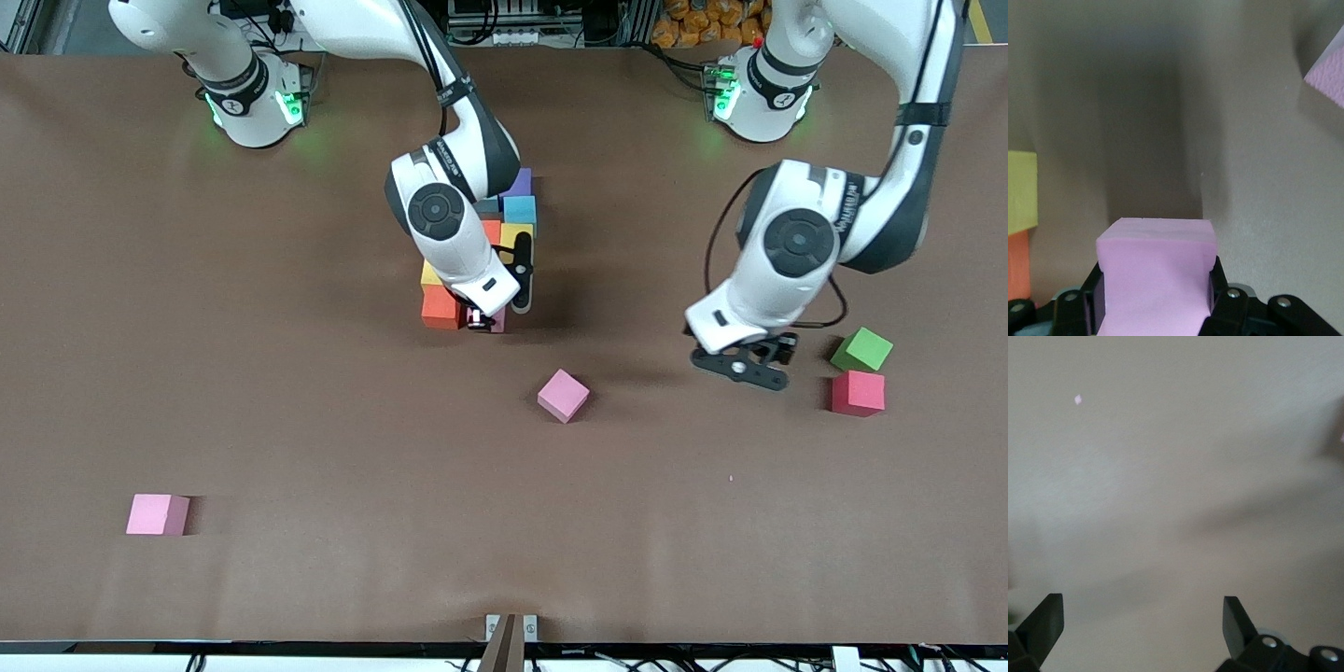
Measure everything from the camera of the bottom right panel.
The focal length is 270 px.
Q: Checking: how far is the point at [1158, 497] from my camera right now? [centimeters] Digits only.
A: 30.3
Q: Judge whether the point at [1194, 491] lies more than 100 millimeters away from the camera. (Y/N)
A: Y
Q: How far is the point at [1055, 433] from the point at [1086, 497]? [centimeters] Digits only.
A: 8.1
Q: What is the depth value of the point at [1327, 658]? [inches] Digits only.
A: 3.8
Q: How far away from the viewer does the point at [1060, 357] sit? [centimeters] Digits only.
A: 28.5
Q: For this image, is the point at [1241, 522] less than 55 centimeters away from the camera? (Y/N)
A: Y
